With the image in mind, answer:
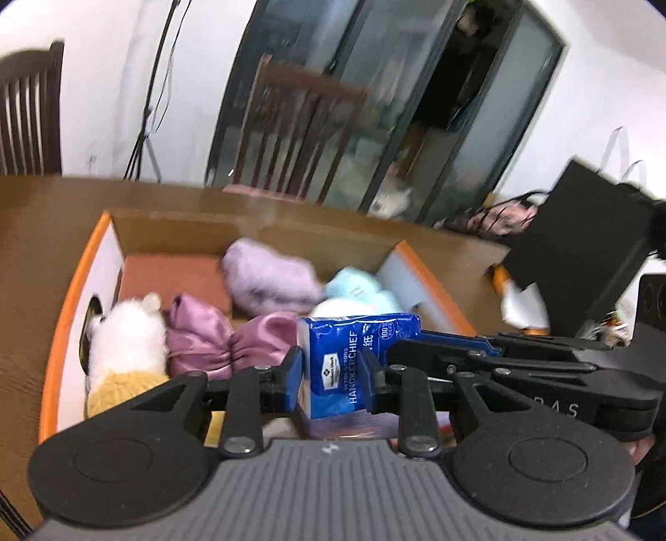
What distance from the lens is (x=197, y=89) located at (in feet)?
4.33

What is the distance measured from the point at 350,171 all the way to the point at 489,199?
126.1 cm

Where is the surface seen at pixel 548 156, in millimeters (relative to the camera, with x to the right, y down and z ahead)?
(1901, -1070, 2079)

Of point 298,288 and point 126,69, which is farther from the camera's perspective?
point 126,69

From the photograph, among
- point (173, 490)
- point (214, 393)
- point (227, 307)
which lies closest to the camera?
point (173, 490)

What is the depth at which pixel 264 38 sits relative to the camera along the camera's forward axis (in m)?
1.33

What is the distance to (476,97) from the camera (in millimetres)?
1864

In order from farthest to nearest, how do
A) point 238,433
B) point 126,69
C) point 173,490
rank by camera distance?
1. point 126,69
2. point 238,433
3. point 173,490

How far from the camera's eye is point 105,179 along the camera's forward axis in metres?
0.38

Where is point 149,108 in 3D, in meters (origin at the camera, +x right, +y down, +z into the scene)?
(-0.906, -0.845, 1.180)

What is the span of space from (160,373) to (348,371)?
117mm

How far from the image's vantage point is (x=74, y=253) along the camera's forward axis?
0.25 m

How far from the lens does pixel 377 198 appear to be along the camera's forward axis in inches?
97.45

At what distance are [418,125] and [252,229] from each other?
2.55 m

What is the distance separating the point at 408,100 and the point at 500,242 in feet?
3.67

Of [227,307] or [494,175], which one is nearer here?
[227,307]

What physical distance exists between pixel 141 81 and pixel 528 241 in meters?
1.82

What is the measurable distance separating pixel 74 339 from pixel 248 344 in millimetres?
123

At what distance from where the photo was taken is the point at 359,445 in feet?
0.20

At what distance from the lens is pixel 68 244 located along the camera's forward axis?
259mm

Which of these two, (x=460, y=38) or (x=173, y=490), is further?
(x=460, y=38)

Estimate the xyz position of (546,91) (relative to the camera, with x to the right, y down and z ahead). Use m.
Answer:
(1.863, -1.620, 1.846)

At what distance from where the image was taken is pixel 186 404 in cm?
7.3
